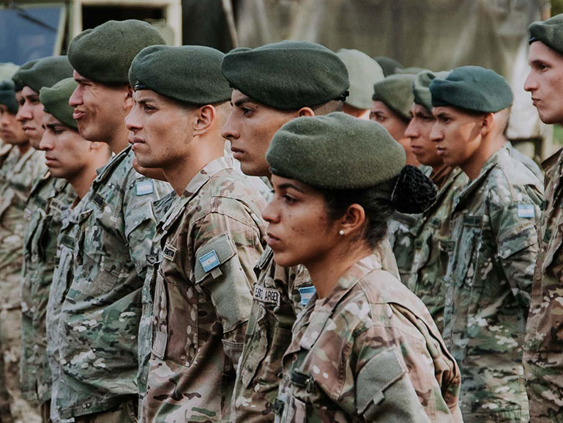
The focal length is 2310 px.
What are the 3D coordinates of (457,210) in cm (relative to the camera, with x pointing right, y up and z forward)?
(82, 1, 1071)

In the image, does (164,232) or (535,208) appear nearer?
(164,232)

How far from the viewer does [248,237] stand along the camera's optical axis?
7.55m

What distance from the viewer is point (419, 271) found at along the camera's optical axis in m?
11.7

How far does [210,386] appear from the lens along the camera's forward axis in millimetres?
7607

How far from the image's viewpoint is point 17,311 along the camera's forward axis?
15.6 meters

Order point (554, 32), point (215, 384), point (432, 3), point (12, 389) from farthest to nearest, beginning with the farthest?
point (432, 3), point (12, 389), point (554, 32), point (215, 384)

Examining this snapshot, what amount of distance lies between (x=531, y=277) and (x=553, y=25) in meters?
1.09

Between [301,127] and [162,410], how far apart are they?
1891 mm

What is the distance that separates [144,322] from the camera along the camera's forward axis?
837 cm

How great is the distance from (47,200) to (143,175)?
136 inches

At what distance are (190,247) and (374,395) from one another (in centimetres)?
219

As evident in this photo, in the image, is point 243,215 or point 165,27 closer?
point 243,215

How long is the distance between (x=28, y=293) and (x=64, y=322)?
10.3 feet

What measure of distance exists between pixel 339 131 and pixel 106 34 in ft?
12.7

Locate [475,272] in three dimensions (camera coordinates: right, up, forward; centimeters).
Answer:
(86, -27, 1028)

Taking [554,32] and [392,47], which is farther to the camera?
[392,47]

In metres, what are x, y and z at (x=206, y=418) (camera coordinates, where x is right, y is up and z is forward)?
(-0.24, -0.68, 7.57)

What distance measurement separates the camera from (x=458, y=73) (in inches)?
441

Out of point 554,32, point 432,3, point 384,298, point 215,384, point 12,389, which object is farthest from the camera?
point 432,3

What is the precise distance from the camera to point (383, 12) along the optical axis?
60.7ft

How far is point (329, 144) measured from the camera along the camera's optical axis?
5899 millimetres

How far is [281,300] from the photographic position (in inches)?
278
